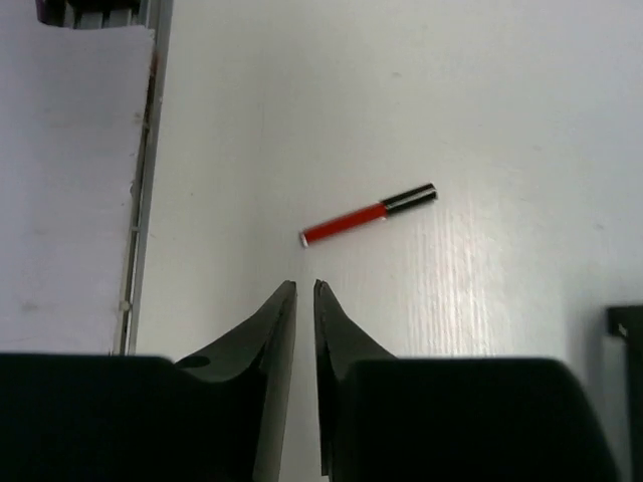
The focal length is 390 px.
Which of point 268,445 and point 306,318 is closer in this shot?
point 268,445

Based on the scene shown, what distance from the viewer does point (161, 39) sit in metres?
0.35

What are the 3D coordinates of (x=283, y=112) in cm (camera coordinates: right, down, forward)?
(-3.1, -11.0, 32.2)

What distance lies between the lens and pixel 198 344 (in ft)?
0.97

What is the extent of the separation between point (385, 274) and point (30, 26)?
406 millimetres

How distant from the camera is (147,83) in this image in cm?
34.2

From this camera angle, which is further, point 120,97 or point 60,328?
point 120,97

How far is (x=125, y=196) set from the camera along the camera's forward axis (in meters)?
0.32

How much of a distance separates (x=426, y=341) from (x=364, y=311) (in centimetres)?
4.8

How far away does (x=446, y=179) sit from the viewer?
29.2 centimetres

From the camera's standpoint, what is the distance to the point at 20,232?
1.085 feet

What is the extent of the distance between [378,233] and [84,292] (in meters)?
0.24

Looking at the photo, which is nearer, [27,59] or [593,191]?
[593,191]

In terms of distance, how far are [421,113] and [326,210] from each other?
10.6cm

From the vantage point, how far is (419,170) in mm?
297

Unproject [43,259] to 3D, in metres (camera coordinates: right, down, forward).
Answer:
(-0.231, 0.010, 0.323)

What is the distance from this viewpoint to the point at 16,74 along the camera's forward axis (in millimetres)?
363

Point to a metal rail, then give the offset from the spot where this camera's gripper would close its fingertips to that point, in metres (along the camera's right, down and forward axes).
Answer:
(140,201), offset (-0.145, -0.054, 0.176)
